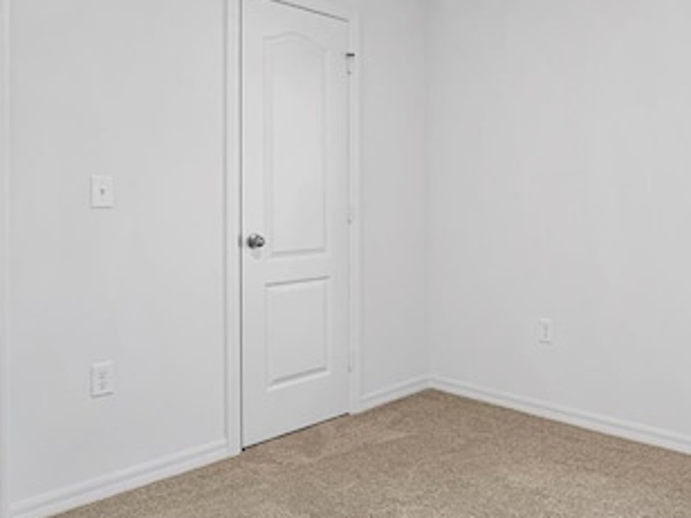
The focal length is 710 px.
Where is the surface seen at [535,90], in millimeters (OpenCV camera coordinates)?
(1028, -914, 3708)

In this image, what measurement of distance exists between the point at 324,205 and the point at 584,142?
1.41m

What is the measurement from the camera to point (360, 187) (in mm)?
4008

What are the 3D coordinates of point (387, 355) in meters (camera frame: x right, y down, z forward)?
(0.26, 0.55, 4.21)

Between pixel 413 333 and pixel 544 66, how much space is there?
1756 millimetres

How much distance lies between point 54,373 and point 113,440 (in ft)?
1.24

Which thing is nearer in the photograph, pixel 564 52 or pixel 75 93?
pixel 75 93

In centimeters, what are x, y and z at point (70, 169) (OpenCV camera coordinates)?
(-102, -36, 296)

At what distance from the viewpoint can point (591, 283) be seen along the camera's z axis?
3.52m

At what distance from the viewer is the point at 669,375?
320 centimetres

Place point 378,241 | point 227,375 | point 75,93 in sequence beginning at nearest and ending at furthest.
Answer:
point 75,93 < point 227,375 < point 378,241

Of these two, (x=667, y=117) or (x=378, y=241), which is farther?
(x=378, y=241)

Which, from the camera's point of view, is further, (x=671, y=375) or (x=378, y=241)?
(x=378, y=241)

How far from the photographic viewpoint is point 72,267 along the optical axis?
299 cm

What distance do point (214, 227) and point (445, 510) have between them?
1.60m

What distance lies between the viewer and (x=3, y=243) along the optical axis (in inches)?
111

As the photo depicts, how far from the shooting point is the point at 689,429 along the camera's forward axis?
3.13m

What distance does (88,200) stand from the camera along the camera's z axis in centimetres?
302

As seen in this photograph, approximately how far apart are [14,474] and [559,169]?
2691mm

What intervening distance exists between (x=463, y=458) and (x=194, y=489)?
3.73 ft

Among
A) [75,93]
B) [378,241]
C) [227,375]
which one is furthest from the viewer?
[378,241]

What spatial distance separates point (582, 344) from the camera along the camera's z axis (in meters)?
3.57

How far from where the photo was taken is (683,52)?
3.02 meters
